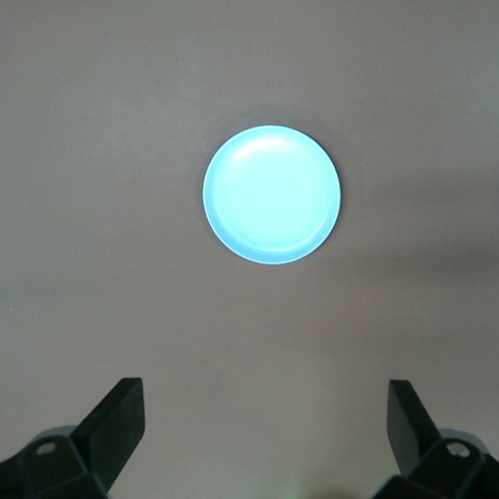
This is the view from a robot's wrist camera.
Input: the light blue plate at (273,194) less than 31 centimetres from the end effector fingertips
Answer yes or no.
Output: No
